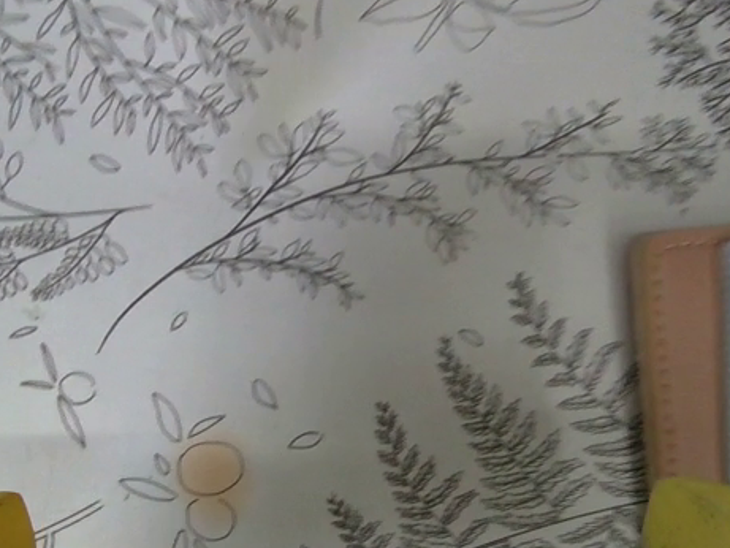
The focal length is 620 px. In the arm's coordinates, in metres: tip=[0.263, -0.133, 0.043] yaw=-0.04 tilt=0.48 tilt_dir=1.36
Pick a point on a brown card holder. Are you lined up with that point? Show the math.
Brown card holder: at (676, 265)
Spot straight below the gripper: (323, 466)
Gap right in the image ≈ 0.073 m
Gap up in the image ≈ 0.040 m
Image right, in the arm's axes = (cos(yaw), sin(yaw)) = (cos(-0.04), sin(-0.04)) = (0.999, -0.040)
Image up, in the arm's axes = (-sin(yaw), cos(yaw)) = (0.040, 0.999)
Move = gap right · image right + gap up · image up = 0.073 · (0.999, -0.040) + 0.040 · (0.040, 0.999) = (0.075, 0.037) m
Goal = tip + move = (0.263, -0.133) + (0.075, 0.037) = (0.338, -0.096) m
Length of the move = √(0.075² + 0.037²) = 0.084 m
Lined up (within 0.02 m)? 0.084 ≥ 0.02, so no
